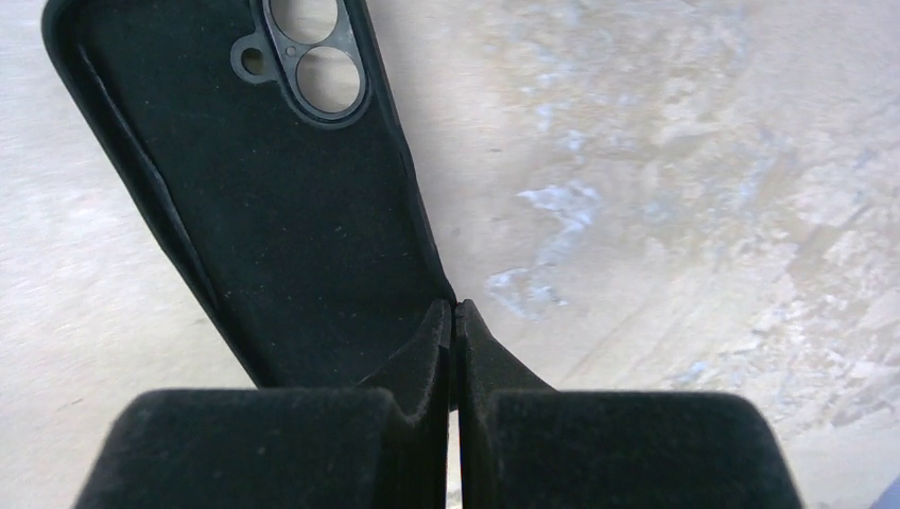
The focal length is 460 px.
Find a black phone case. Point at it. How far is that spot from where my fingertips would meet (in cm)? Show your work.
Where the fingertips would meet: pixel (453, 309), depth ≈ 15.0 cm
Black phone case: pixel (276, 196), depth ≈ 14.2 cm
Forward = object depth - fingertip depth = 14.2 - 15.0 = -0.8 cm
Right of the fingertips ≈ -5.5 cm
Down from the fingertips ≈ -3.5 cm
Total distance = sqrt(forward^2 + right^2 + down^2) = sqrt((-0.8)^2 + (-5.5)^2 + (-3.5)^2) = 6.6 cm
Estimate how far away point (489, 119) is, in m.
0.148
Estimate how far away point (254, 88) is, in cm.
12.7
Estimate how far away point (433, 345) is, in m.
0.102
